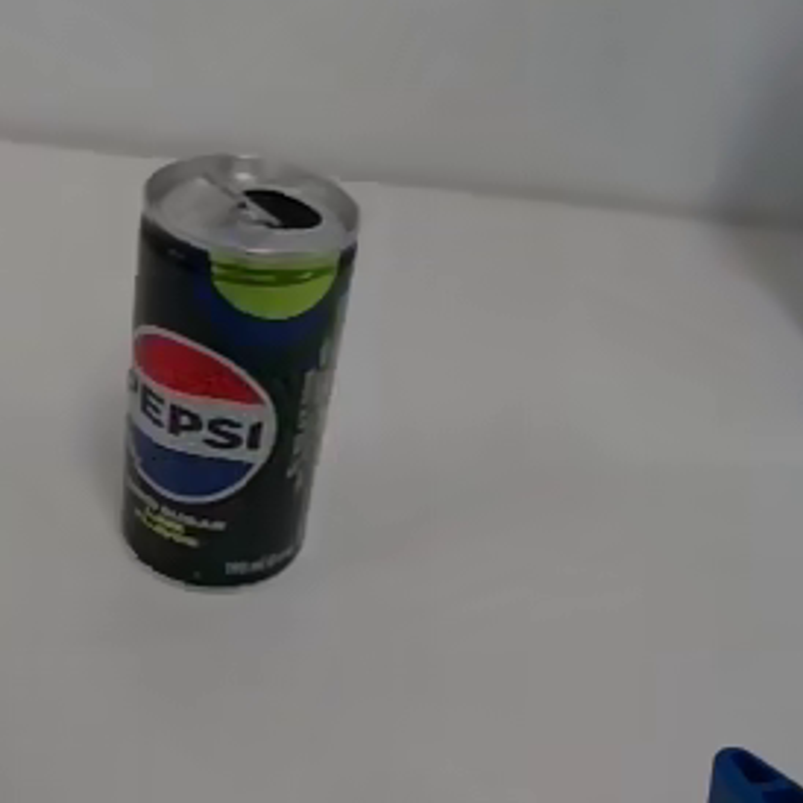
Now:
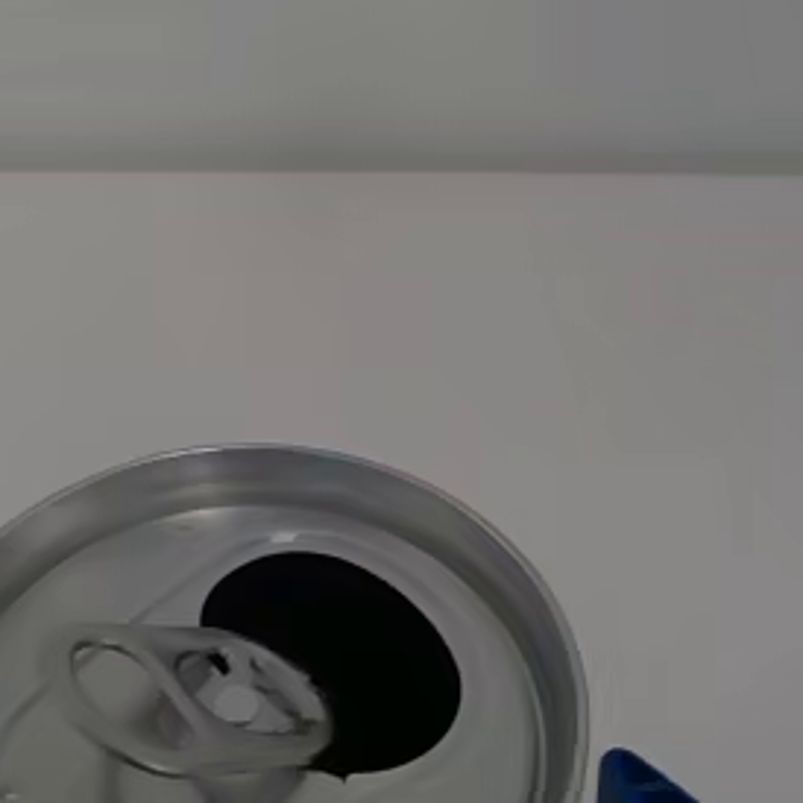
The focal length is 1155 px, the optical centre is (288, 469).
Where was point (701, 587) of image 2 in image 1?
[411, 364]
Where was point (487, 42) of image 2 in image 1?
[302, 91]
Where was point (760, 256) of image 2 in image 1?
[456, 232]
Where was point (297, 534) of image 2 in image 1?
[265, 182]
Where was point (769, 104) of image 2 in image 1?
[465, 148]
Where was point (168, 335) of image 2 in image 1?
[103, 236]
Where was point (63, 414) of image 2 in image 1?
[45, 267]
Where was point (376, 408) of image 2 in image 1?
hidden
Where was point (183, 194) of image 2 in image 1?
[101, 166]
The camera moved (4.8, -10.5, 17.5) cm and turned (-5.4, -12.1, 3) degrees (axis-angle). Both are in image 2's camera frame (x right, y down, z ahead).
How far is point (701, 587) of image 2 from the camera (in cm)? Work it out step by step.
Match in image 1: (411, 364)
Lens distortion: small
Without the rotation = (411, 364) rotated by (5.4, 12.1, -3) degrees = (662, 232)
Parallax in y = 232 − 587 = -355 px
Pixels from centre = 232 − 469 = -237 px
Depth = (focal length × move down − pixels from centre × move ahead) / parallax = (1155 × (-10.5) − (-237) × 17.5) / (-355) = (-12127.5 − (-4147.5)) / (-355) = -7980 / (-355) = 22.5 cm
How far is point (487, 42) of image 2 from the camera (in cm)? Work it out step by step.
Match in image 1: (302, 91)
Lens distortion: small
Without the rotation = (302, 91) rotated by (5.4, 12.1, -3) degrees = (531, -52)
Parallax in y = -52 − 42 = -94 px
Pixels from centre = -52 − 469 = -521 px
Depth = (focal length × move down − pixels from centre × move ahead) / parallax = (1155 × (-10.5) − (-521) × 17.5) / (-94) = (-12127.5 − (-9117.5)) / (-94) = -3010 / (-94) = 32.0 cm
